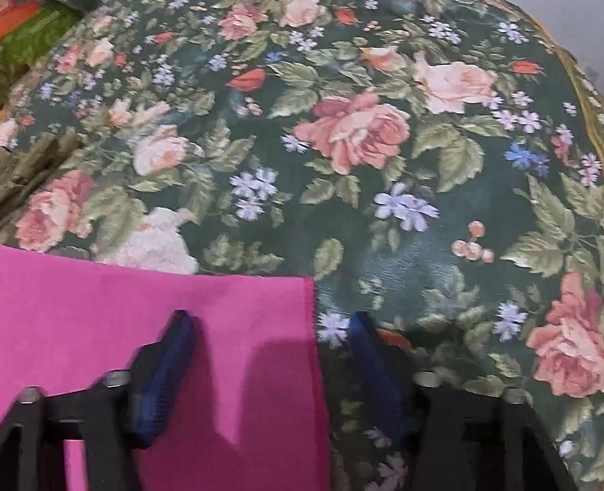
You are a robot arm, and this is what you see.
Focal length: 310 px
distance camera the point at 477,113 Approximately 15.6 centimetres
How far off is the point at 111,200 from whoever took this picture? Approximately 13.4 centimetres
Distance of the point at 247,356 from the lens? Approximately 11.1 centimetres
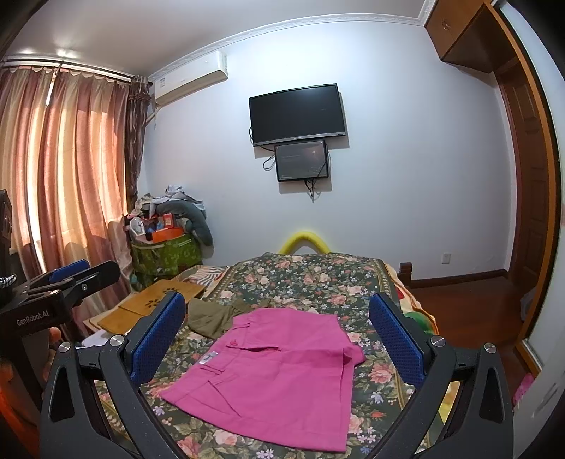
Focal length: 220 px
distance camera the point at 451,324 Approximately 106.9 centimetres
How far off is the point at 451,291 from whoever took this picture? Approximately 142.3 centimetres
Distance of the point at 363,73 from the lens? Approximately 133.5 centimetres
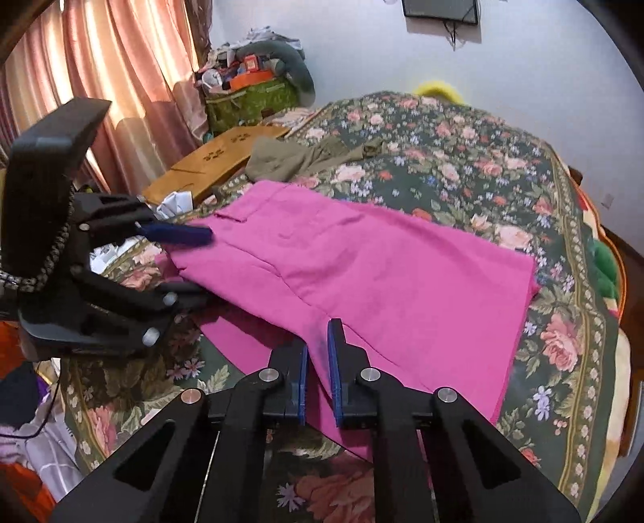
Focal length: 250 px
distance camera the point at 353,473 Approximately 9.3 centimetres
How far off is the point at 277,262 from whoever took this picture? Approximately 19.4 centimetres
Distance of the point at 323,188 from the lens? Approximately 34.1 centimetres
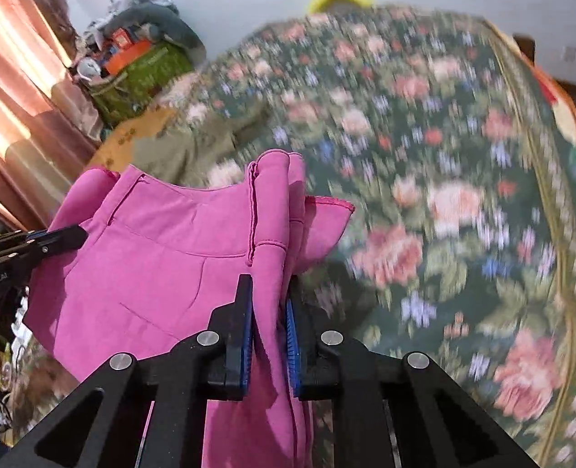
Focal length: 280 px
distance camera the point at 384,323 Approximately 20.1 centimetres
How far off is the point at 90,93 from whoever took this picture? Approximately 136.2 centimetres
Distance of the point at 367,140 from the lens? Approximately 31.4 centimetres
